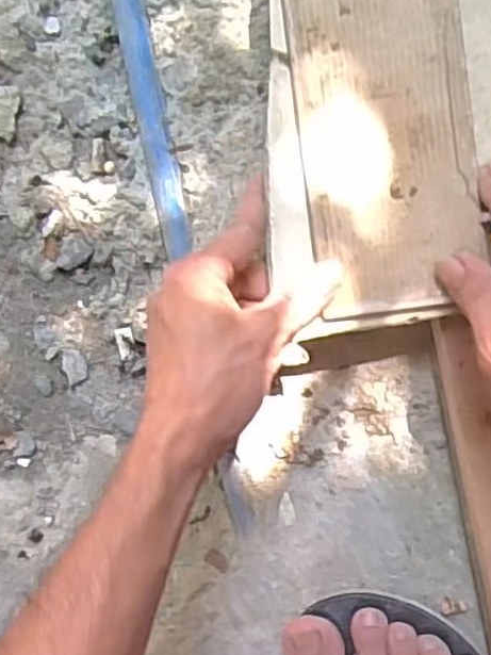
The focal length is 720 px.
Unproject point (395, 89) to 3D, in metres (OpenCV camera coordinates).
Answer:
(0.083, -0.131, 0.419)

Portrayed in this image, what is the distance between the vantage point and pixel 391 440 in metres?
0.466

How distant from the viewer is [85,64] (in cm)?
49.5

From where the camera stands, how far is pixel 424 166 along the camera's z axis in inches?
16.46

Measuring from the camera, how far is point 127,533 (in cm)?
30.4

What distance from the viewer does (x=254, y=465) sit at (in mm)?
462

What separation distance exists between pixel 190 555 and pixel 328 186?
0.818 feet

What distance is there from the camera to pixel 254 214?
1.334ft

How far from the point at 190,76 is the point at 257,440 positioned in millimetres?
237

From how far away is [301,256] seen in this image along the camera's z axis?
41.3 cm

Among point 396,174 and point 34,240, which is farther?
point 34,240

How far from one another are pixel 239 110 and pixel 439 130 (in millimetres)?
129

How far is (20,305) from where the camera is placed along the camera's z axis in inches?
19.69

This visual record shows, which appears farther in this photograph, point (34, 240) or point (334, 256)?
point (34, 240)

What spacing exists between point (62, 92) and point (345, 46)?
0.195 meters

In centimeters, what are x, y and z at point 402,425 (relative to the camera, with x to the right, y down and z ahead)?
(10.1, 6.4, 46.6)

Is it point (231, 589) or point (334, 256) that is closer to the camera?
point (334, 256)

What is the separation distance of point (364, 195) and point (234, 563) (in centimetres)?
24.5

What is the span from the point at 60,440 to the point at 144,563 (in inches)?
8.02

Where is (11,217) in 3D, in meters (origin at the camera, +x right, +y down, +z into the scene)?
(-0.160, -0.074, 0.494)

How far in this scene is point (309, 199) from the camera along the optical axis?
0.414 m
